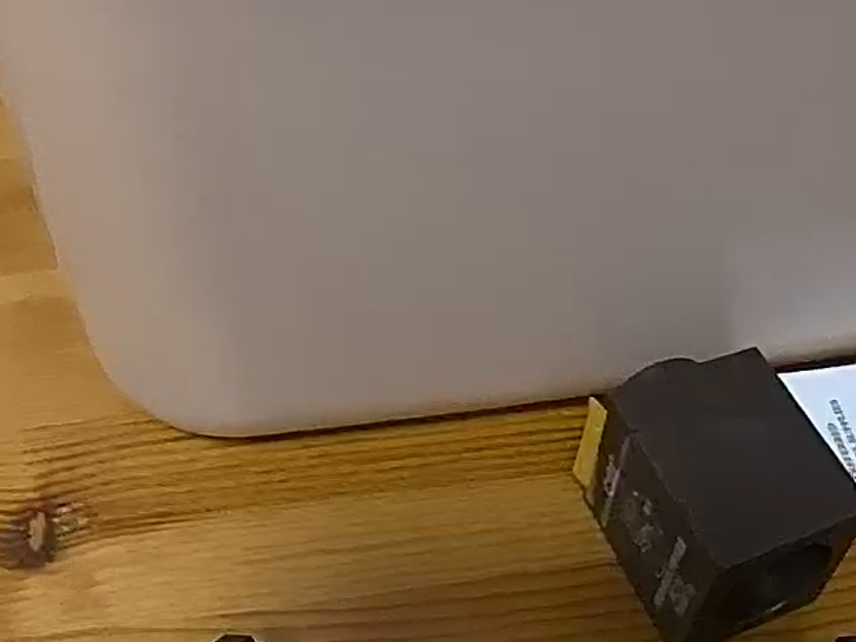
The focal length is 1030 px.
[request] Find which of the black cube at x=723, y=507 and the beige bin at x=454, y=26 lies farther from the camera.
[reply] black cube
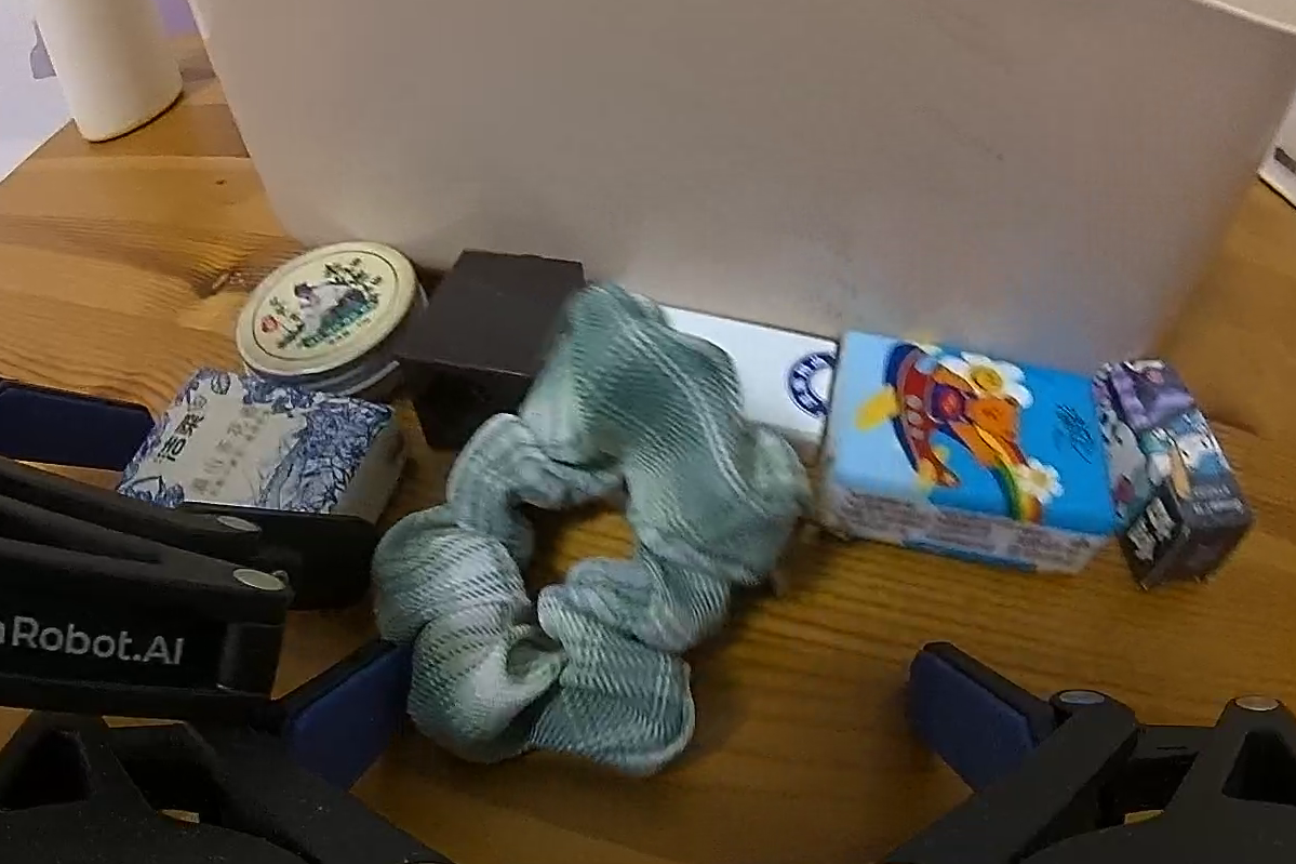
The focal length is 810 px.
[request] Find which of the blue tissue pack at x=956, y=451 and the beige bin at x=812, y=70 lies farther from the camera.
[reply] blue tissue pack
